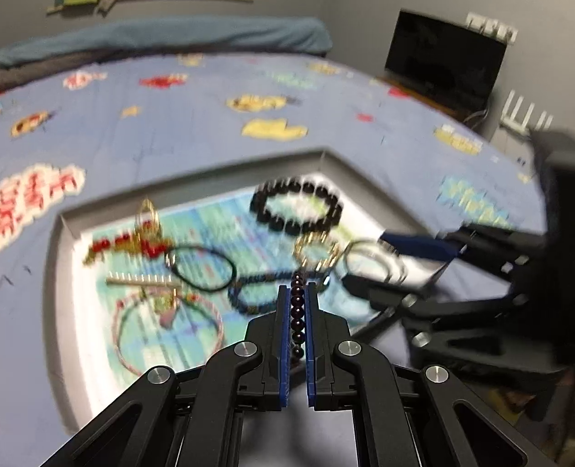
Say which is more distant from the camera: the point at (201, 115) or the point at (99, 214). point at (201, 115)
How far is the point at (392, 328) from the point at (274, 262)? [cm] 10.6
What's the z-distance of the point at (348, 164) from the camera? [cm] 29.3
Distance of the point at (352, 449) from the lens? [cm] 12.6
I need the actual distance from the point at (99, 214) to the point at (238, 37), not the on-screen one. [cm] 101.9
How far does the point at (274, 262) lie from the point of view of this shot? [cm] 22.7
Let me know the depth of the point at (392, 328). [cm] 19.0
